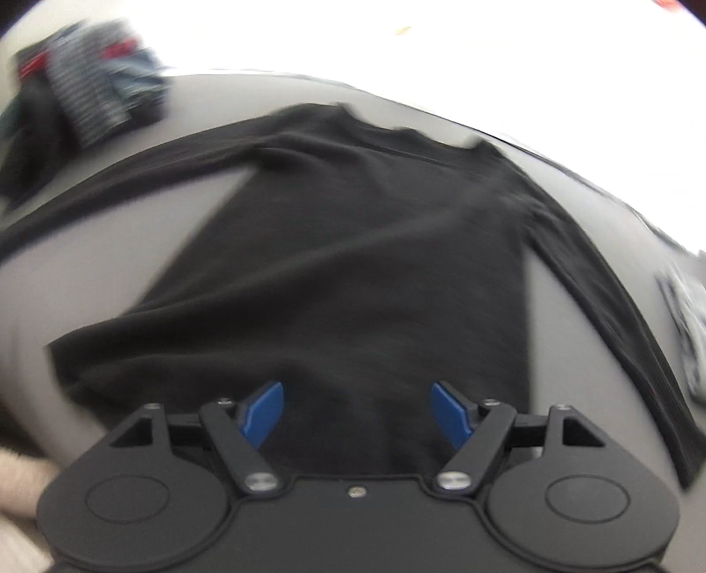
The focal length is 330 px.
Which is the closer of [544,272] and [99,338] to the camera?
[99,338]

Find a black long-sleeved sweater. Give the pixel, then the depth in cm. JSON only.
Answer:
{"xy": [353, 247], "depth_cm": 28.1}

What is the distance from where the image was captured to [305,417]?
0.192 meters

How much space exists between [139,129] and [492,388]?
0.609 metres

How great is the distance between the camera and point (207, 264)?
0.248 metres

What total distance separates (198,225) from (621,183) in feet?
2.407

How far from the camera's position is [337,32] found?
47.9 centimetres

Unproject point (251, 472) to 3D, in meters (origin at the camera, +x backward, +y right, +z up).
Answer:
(-0.058, -0.022, -0.034)

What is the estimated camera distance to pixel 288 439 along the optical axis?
0.184 meters

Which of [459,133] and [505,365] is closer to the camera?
[505,365]

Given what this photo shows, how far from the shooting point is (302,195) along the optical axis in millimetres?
314

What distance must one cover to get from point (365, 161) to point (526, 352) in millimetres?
275

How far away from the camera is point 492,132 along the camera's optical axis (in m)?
0.537

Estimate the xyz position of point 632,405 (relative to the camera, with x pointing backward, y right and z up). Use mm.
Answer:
(-238, 277, -103)

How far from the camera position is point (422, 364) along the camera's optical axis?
0.227 metres

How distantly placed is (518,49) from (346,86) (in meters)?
0.355

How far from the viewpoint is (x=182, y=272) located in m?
0.241

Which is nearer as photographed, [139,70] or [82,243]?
[82,243]
